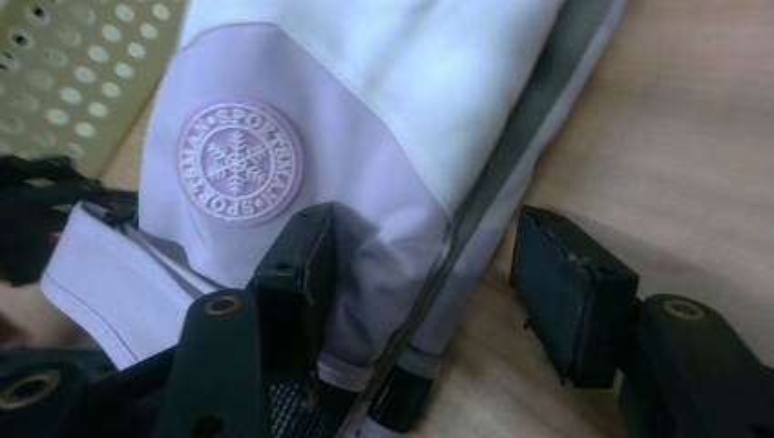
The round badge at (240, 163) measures 3 cm across.
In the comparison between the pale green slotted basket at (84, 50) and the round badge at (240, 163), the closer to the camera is the round badge.
